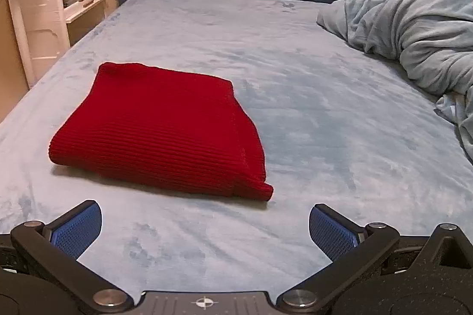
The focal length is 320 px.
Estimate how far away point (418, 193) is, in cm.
45.5
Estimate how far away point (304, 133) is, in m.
0.589
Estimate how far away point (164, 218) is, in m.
0.418
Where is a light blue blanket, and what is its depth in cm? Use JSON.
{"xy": [350, 134], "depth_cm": 58.7}
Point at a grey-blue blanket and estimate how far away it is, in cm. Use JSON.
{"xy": [465, 40], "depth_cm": 57.5}
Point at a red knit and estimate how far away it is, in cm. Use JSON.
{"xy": [147, 125], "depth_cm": 46.1}
